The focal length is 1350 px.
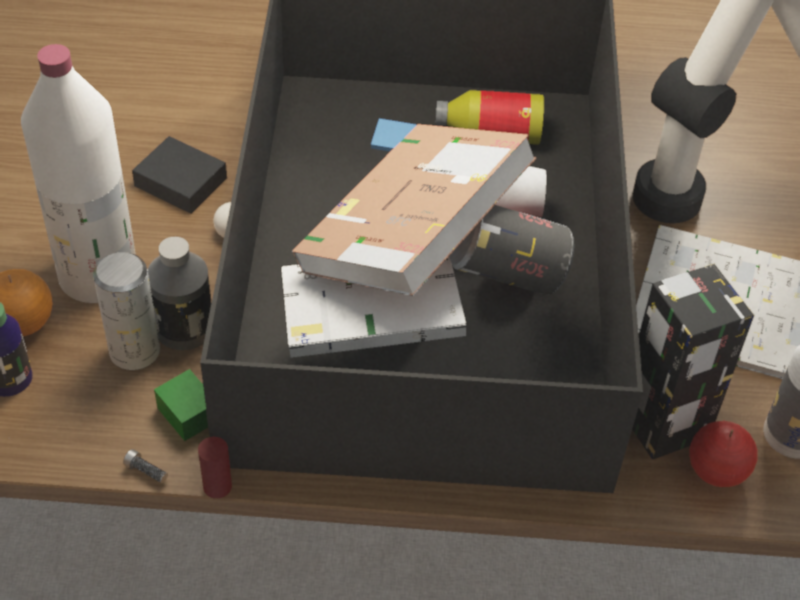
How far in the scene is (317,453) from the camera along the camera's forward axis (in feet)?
4.34

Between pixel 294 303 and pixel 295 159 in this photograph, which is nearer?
pixel 294 303

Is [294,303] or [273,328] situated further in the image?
[273,328]

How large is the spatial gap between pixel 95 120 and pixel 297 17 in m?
0.42

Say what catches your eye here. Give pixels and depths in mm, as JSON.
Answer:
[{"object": "book", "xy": [367, 313], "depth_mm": 1333}]

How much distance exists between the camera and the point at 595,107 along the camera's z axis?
1.65 metres

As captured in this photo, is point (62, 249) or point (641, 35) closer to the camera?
point (62, 249)

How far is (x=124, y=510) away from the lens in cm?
212.1

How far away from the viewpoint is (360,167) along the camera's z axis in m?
1.63

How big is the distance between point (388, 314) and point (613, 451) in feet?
0.83

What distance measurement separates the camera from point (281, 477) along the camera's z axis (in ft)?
4.42

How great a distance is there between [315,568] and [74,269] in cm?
79.4

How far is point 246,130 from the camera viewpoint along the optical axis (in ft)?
4.67

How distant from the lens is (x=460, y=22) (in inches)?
65.19

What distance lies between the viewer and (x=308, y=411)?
1271 millimetres

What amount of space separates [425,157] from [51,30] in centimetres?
65.0

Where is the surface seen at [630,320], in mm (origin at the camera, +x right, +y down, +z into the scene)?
(219, 19, 1286)

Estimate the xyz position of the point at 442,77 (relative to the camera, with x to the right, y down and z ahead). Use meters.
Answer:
(0.054, -0.283, 1.723)
